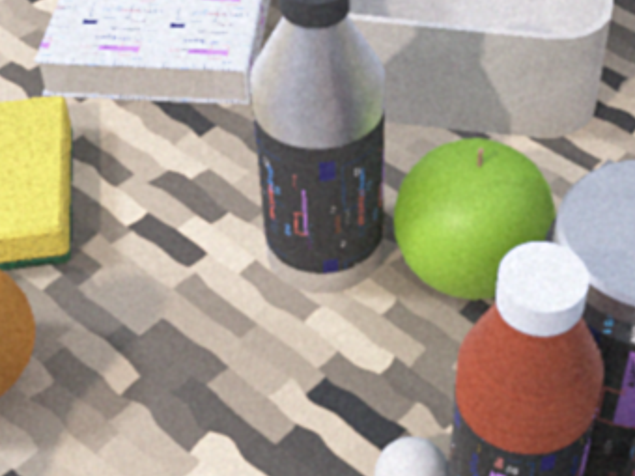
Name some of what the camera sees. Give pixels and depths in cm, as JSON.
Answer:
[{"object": "bottle", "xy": [523, 394], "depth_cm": 41.9}, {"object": "sponge", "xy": [2, 183], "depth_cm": 63.7}]

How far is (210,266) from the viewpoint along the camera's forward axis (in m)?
0.630

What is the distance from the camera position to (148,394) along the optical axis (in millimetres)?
581

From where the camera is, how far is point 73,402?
580 mm

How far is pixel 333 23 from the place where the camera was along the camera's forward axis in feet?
1.666
